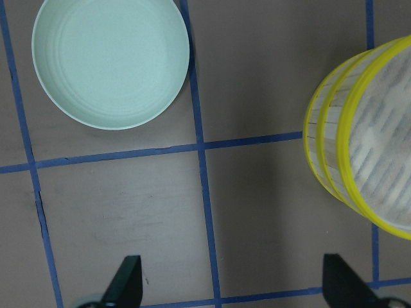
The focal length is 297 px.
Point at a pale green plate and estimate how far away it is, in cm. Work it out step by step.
Location: (109, 61)
Edges: (34, 65), (188, 65)
Size in pixels = 188 - 34 = 154 px
Physical size: about 19.9 cm
Depth = focal length * physical size / size in pixels = 297 * 19.9 / 154 = 38.4 cm
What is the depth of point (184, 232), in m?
0.44
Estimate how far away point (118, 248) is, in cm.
44.2
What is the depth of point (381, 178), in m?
0.34
